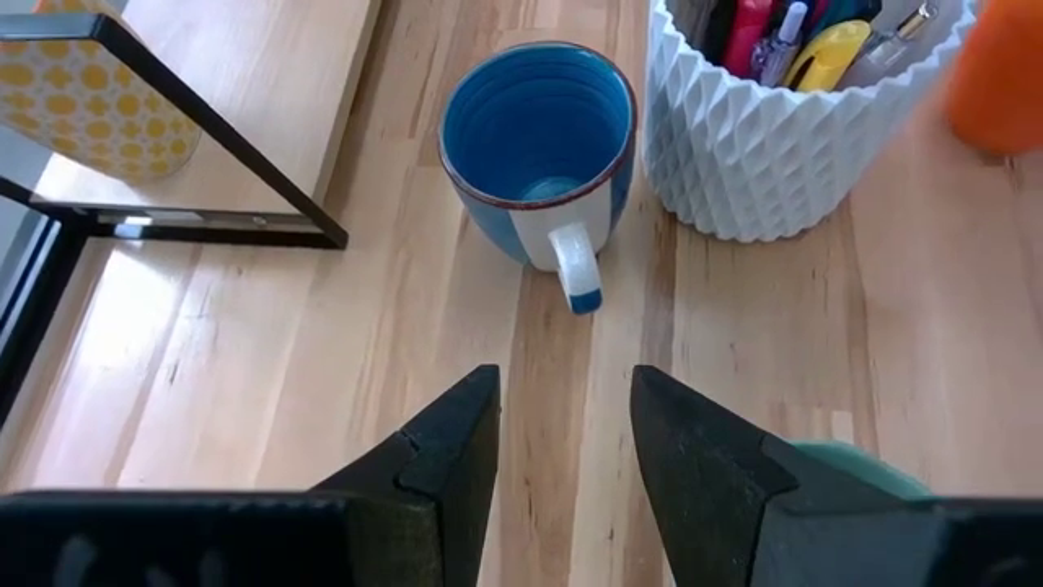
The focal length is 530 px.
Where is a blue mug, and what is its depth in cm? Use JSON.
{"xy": [541, 144], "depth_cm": 28.4}
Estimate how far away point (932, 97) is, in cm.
31.5
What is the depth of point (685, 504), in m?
0.08
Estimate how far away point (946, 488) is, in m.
0.24
